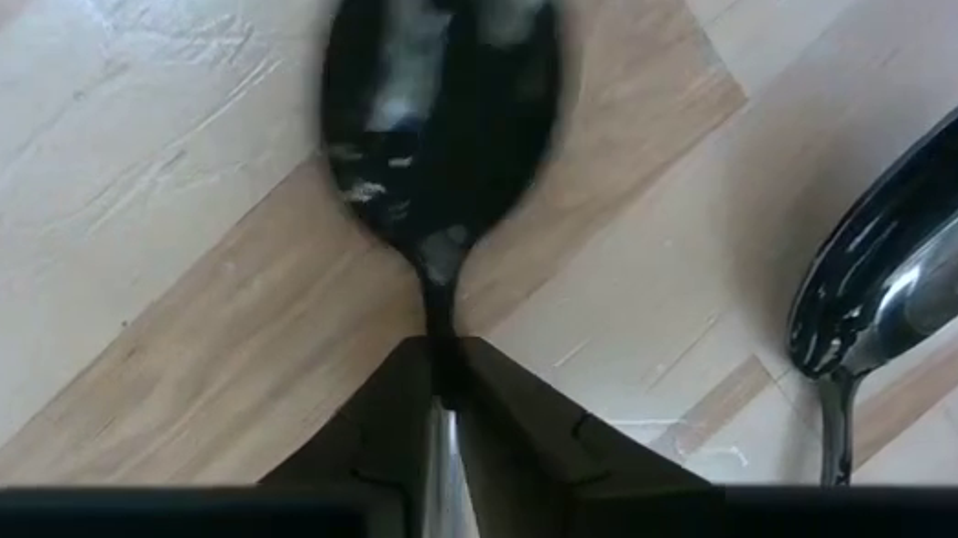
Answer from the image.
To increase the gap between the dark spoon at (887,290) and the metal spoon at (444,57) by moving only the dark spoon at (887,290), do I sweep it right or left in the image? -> right
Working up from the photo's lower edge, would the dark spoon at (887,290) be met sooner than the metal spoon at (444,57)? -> yes
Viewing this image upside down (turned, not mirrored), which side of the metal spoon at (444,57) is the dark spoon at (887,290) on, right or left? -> left
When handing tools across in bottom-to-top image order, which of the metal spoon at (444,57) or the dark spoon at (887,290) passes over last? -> the metal spoon
